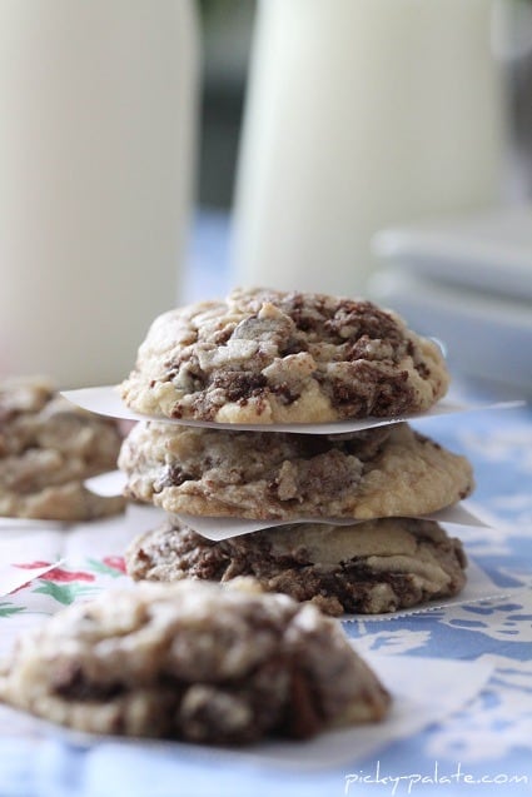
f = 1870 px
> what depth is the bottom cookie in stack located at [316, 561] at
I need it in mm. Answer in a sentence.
In camera coordinates, the bottom cookie in stack located at [316, 561] has a depth of 411mm.
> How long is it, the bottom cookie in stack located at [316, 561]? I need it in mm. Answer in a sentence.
At full length, the bottom cookie in stack located at [316, 561] measures close to 75mm.
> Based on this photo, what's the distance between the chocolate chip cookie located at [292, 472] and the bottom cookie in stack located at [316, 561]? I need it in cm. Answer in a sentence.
The distance of the chocolate chip cookie located at [292, 472] from the bottom cookie in stack located at [316, 561] is about 2.2cm.
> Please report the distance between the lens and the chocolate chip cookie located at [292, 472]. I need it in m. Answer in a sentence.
Measured from the camera, the chocolate chip cookie located at [292, 472] is 0.405m away.
